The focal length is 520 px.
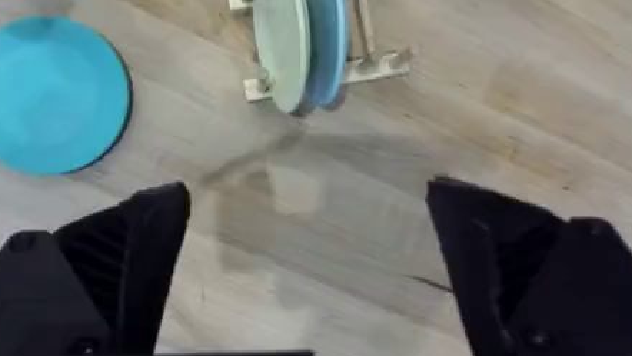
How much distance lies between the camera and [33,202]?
38.2 cm

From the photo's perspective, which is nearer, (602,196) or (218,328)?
(218,328)

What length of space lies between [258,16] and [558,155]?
10.48 inches

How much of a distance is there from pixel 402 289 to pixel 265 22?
231mm

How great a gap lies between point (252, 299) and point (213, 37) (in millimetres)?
203

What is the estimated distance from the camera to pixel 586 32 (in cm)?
43.0

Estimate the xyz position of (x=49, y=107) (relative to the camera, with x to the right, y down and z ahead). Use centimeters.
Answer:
(-19.4, -5.1, 37.5)

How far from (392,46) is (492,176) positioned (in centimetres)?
13.2

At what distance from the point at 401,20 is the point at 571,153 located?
0.178 metres

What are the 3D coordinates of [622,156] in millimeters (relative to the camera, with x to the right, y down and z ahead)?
(255, -18, 439)

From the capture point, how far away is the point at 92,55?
376 mm

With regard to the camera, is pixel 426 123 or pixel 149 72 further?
pixel 426 123

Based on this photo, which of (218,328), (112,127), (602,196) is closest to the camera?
(112,127)

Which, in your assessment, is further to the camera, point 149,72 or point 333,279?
point 333,279

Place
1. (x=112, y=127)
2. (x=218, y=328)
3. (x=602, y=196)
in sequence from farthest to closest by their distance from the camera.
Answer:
1. (x=602, y=196)
2. (x=218, y=328)
3. (x=112, y=127)

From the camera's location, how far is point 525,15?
1.387 feet

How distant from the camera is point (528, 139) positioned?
42.8 centimetres

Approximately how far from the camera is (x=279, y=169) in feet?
1.323

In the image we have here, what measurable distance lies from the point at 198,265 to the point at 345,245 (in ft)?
0.375

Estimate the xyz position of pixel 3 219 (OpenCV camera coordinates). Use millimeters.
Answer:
(-229, 30, 380)

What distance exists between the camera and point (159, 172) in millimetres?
392

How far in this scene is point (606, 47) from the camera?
0.433 meters

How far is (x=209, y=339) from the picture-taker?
403 millimetres
